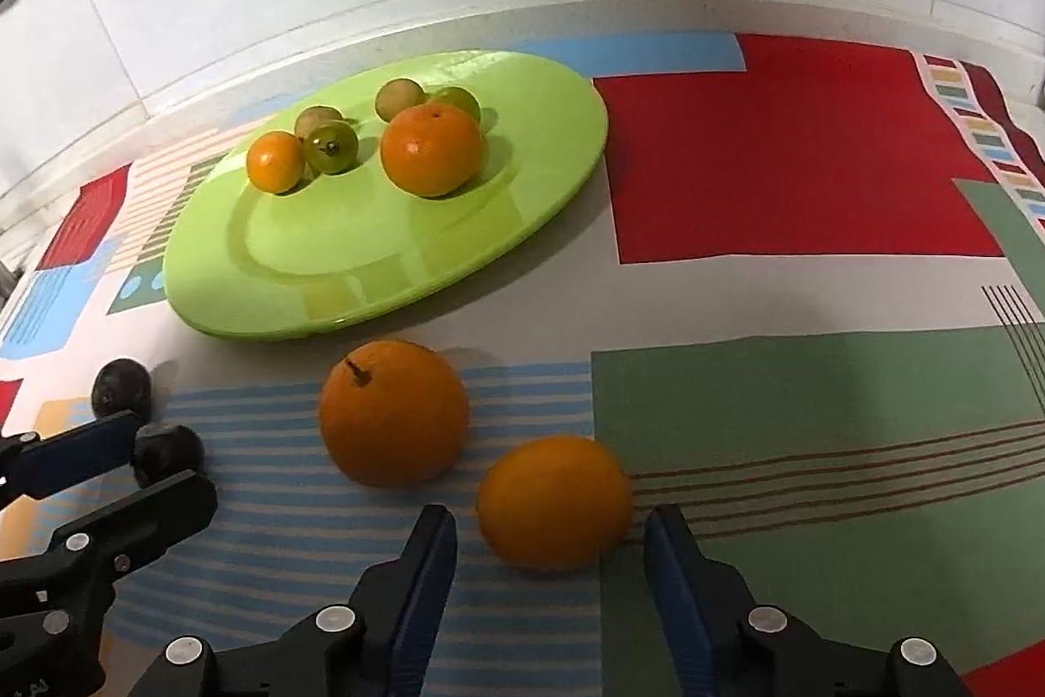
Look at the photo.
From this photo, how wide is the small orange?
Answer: approx. 3.5 centimeters
